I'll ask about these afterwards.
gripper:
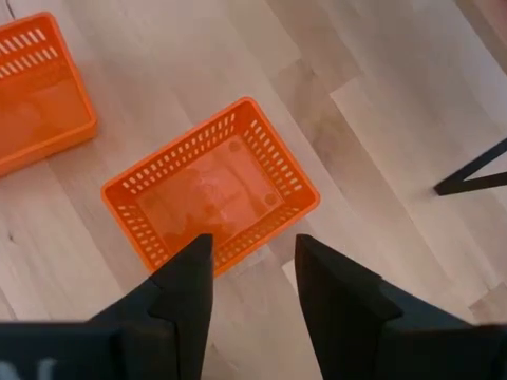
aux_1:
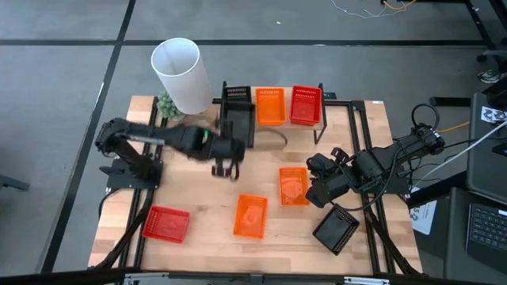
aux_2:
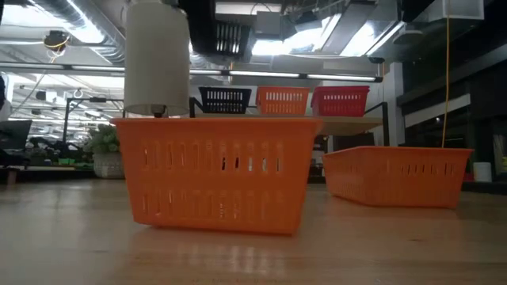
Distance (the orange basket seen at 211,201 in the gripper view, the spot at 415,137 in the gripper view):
22.3 centimeters
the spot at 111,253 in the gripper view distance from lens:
32.2 centimeters
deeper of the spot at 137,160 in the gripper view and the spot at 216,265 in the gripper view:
the spot at 137,160 in the gripper view
